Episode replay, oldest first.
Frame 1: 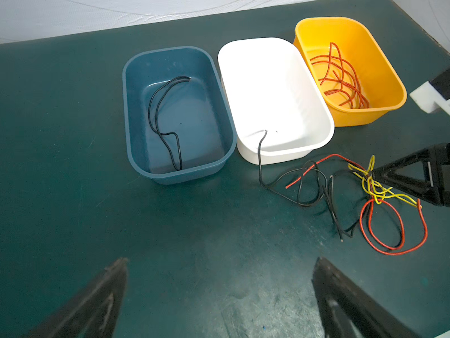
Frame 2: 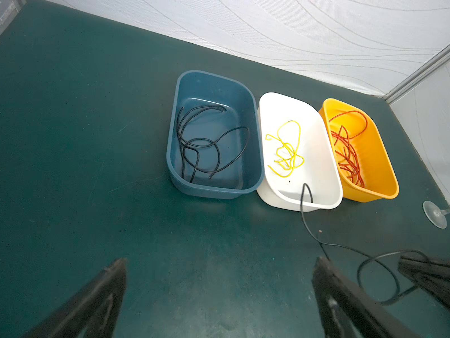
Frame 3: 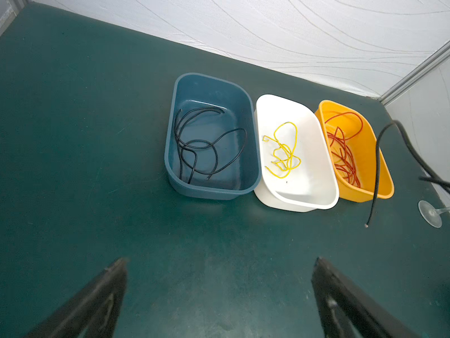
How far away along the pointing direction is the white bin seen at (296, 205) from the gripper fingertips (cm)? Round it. 19 centimeters
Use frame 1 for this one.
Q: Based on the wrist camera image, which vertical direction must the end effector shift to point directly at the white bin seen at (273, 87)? up
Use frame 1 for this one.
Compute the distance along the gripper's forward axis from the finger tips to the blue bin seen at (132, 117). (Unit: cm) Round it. 25 centimeters
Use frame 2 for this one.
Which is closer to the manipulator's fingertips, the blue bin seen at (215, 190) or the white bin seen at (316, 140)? the blue bin
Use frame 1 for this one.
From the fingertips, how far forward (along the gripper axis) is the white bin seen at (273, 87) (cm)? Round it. 38 centimeters
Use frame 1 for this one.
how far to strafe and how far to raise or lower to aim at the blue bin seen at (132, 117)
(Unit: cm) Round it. 14 centimeters to the left and 1 centimeter up
